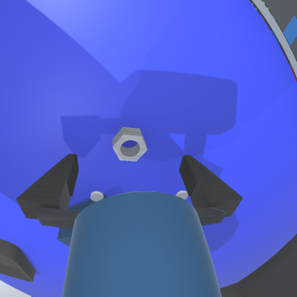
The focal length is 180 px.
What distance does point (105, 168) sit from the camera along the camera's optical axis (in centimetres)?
13.2

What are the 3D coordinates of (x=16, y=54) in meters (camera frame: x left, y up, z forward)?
(0.073, 0.056, 0.075)

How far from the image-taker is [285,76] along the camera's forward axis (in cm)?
11.1

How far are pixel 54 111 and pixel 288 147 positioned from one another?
21.6 cm

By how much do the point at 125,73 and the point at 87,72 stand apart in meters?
0.022

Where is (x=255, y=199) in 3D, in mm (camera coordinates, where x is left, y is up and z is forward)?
(-135, -61, 195)

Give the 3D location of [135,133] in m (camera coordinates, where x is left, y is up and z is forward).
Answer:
(0.008, 0.009, 0.111)

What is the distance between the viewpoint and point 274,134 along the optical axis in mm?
141

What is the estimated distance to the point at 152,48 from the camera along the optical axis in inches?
3.57

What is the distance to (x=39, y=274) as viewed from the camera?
0.912ft

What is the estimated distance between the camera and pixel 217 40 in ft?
0.302

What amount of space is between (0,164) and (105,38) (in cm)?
12.8

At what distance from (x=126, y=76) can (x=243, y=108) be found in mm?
88

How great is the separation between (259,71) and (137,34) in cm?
8.8

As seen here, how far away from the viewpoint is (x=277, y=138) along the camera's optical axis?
0.145 meters

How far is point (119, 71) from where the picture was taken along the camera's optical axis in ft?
0.312

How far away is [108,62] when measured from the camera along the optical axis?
91mm
